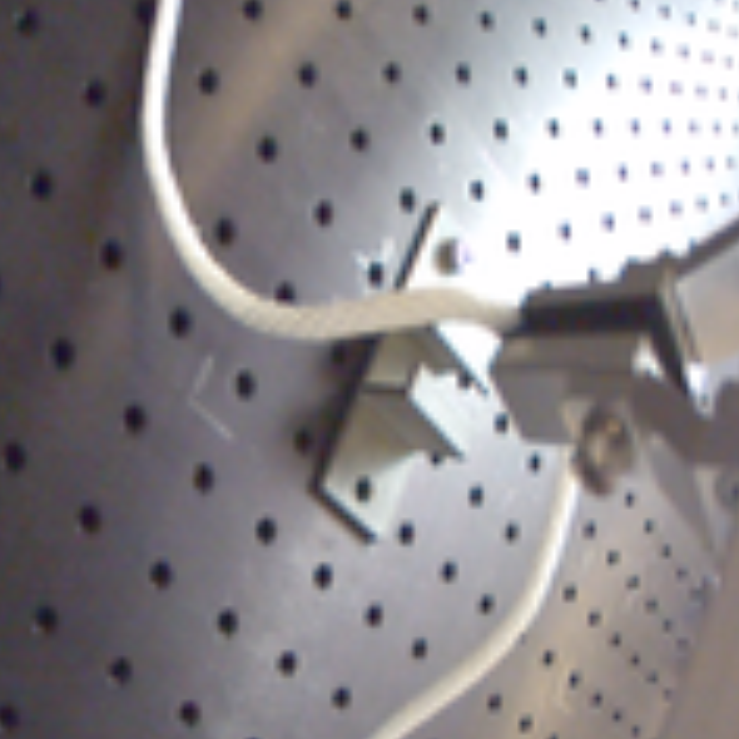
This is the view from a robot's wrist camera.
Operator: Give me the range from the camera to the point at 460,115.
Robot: 9.5 inches.
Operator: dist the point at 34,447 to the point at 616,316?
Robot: 5.6 inches.
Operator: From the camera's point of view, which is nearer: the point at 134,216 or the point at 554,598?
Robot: The point at 134,216.
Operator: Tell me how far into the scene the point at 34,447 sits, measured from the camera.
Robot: 6.2 inches.
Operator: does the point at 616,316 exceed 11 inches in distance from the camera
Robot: Nope.
